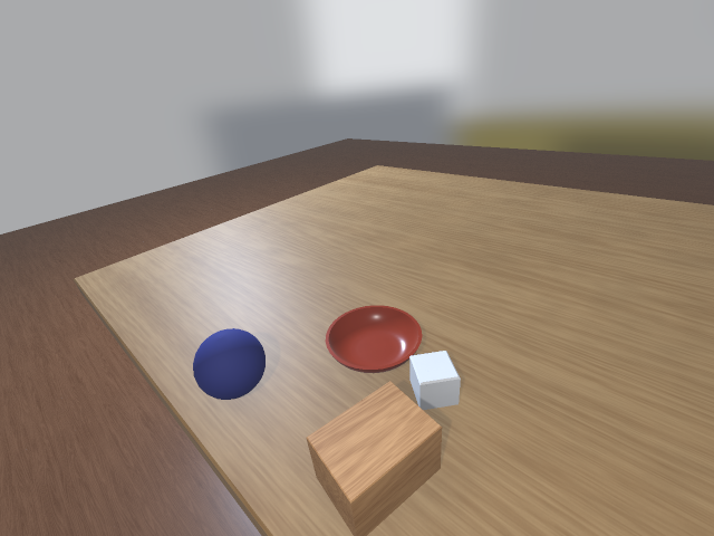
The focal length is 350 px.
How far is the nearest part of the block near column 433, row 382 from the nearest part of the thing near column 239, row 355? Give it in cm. 12
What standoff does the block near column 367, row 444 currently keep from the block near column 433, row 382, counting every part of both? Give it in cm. 2
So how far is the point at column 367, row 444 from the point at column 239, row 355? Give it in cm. 12
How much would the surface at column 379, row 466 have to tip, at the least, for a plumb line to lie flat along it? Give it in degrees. 90
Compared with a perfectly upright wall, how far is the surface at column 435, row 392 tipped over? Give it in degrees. 0
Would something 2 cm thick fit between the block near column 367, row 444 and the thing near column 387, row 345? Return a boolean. true
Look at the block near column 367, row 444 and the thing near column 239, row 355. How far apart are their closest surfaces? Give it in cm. 8
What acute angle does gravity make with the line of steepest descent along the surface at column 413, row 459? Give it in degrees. 1
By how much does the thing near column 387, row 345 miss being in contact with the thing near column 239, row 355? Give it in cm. 5
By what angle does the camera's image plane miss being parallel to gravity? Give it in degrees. 29
